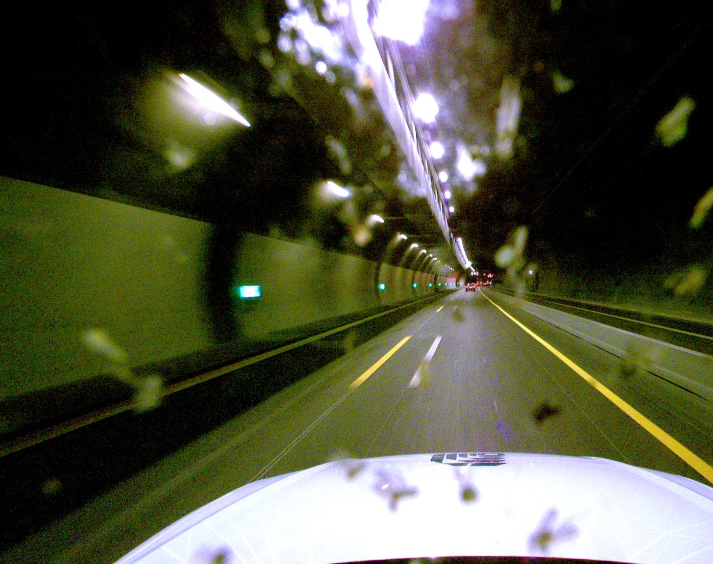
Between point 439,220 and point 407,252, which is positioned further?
point 407,252

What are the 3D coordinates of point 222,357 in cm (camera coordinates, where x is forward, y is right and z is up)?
(1040, -262, -155)

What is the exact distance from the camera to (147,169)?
943 cm

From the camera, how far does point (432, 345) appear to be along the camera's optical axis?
11.2 meters

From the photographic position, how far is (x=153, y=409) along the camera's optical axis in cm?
651

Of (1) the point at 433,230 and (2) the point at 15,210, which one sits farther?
(1) the point at 433,230

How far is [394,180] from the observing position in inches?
618

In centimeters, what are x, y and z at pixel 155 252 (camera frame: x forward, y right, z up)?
(1050, -391, 60)

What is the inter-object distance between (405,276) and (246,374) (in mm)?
37338

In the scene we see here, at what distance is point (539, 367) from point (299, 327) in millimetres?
10603

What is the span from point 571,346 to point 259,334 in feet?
29.5

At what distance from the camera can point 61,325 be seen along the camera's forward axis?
843 centimetres

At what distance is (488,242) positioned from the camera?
7110 centimetres

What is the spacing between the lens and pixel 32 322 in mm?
7976

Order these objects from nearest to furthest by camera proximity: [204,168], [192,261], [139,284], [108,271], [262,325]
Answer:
[108,271] < [139,284] < [204,168] < [192,261] < [262,325]

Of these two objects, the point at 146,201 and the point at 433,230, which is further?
the point at 433,230

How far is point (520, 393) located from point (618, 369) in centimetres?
255

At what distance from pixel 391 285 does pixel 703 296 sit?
24.3 m

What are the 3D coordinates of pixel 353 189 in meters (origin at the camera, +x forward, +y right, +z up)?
(18.67, 0.06, 3.65)

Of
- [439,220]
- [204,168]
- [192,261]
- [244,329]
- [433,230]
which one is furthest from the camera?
[433,230]

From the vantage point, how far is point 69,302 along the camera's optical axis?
28.4 feet

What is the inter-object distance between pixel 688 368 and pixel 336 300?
18.1 m

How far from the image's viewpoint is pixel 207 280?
12.4 meters
